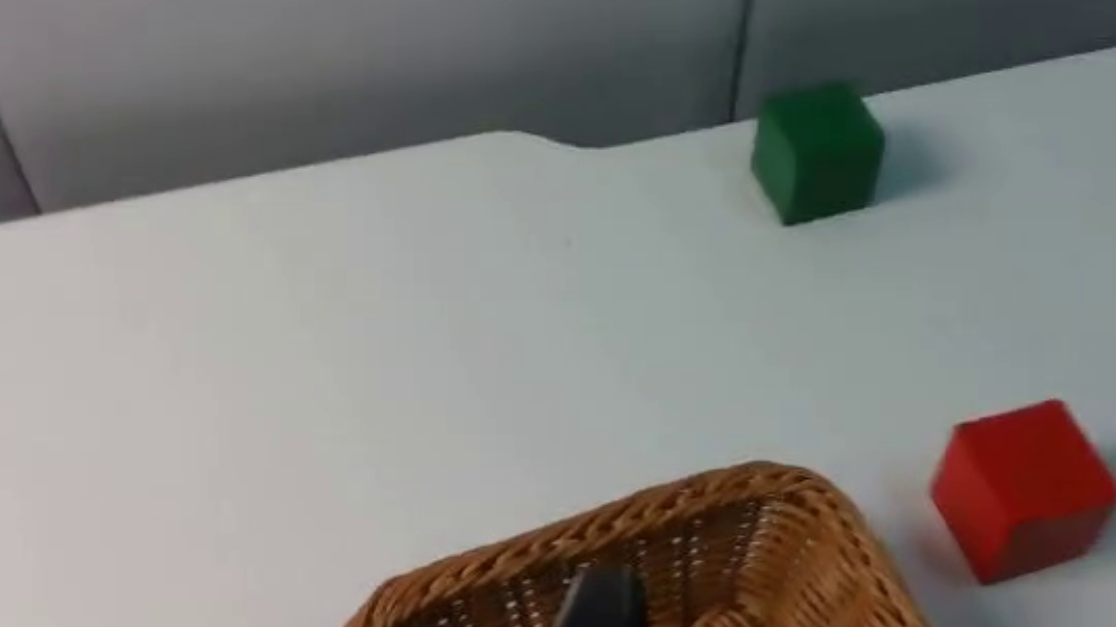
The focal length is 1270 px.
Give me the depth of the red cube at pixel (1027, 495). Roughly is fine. Approximately 50 centimetres.
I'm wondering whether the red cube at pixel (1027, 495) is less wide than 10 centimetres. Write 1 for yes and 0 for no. 1
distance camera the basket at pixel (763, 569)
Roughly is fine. It's 50 centimetres away.
